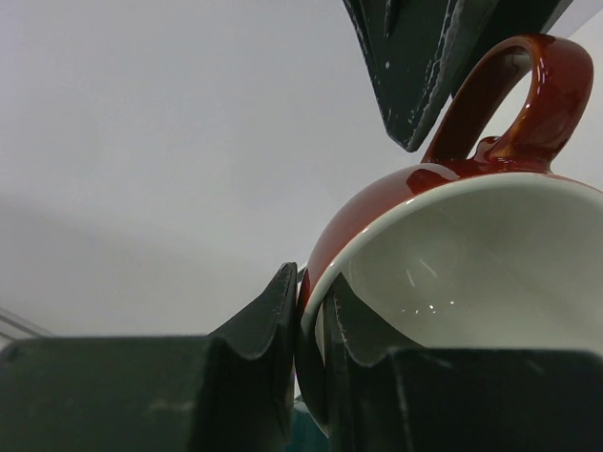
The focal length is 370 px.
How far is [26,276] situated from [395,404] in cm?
69.5

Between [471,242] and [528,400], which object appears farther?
[471,242]

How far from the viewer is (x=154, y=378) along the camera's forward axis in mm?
32

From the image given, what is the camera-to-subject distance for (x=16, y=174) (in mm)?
507

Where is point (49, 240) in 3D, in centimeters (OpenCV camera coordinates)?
(-37.5, 2.2, 55.5)

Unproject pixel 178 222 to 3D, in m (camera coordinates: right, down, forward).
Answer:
(-0.187, -0.005, 0.572)

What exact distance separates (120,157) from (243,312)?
49.6cm

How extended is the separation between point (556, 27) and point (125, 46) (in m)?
0.584

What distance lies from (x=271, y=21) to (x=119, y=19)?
0.595 ft

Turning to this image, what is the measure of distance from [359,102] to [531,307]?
0.441 meters

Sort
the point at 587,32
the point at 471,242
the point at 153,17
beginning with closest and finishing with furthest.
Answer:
the point at 471,242 → the point at 153,17 → the point at 587,32

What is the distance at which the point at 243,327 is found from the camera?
3.32 inches

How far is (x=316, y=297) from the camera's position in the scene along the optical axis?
0.342 feet

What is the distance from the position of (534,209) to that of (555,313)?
0.045 m

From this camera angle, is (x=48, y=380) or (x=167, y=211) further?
(x=167, y=211)

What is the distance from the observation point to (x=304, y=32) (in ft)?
1.567

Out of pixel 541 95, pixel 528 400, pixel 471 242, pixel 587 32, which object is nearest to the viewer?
pixel 528 400

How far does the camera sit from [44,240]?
55.4 centimetres

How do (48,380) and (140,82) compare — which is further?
(140,82)

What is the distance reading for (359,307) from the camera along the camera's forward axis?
0.097 metres

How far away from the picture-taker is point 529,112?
0.094 meters

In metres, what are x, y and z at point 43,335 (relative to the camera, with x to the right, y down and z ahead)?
(-0.432, 0.183, 0.625)

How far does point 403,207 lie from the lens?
94mm
